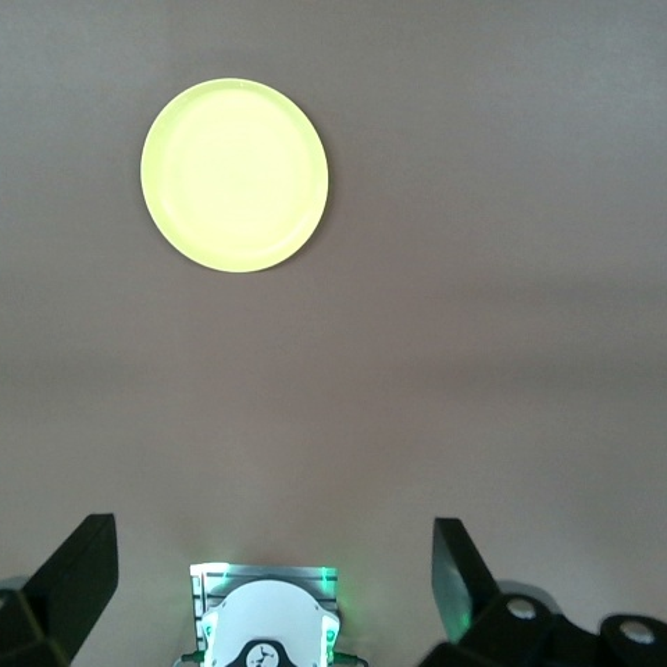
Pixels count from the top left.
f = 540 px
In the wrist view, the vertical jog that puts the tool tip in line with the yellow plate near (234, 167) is 18.4cm up.
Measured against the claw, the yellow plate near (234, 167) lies left.
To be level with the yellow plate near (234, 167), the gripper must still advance 40.0cm.
